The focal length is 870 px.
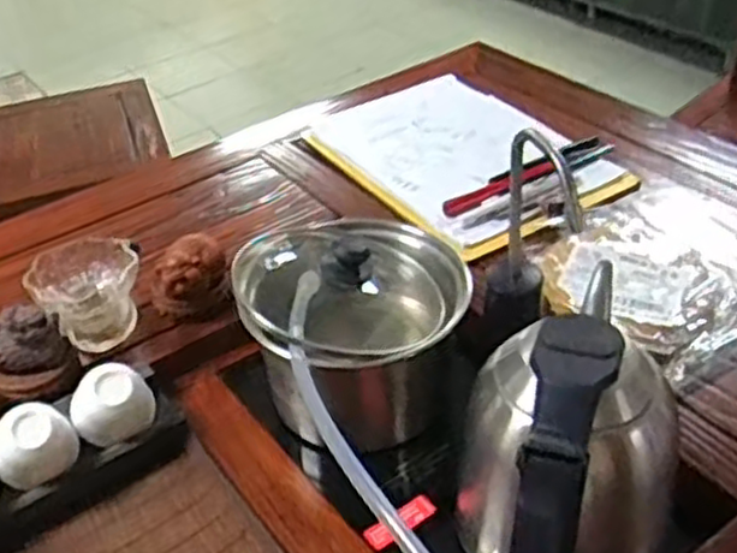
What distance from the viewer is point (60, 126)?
1828 millimetres

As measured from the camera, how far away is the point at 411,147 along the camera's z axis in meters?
0.98

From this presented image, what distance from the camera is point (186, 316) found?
2.522ft

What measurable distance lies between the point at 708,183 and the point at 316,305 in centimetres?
46.9

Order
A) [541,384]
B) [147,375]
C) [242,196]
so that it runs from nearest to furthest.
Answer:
[541,384]
[147,375]
[242,196]

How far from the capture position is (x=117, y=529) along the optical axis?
64.0 centimetres

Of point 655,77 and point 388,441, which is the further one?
point 655,77

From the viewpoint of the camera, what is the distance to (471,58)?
1193 mm

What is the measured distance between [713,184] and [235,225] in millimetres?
497

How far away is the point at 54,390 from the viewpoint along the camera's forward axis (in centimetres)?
69.5

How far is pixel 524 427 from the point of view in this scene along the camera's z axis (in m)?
0.51

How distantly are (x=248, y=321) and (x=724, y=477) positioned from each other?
35.1 centimetres

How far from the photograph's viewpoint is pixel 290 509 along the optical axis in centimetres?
63.8

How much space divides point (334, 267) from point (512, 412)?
19.2cm

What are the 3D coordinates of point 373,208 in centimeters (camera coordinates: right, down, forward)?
(0.5, -7.0, 90.2)

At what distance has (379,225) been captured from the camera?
0.72 metres

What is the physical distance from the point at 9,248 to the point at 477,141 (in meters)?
0.51

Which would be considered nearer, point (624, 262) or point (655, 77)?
point (624, 262)

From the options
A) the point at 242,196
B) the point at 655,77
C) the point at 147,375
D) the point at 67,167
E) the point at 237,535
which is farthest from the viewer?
the point at 655,77

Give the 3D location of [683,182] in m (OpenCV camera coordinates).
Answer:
(0.329, -0.099, 0.916)

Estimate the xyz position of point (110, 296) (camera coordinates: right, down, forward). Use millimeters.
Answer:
(-217, 17, 724)

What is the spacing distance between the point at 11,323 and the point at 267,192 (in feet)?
1.12

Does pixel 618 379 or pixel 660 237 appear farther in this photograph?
pixel 660 237
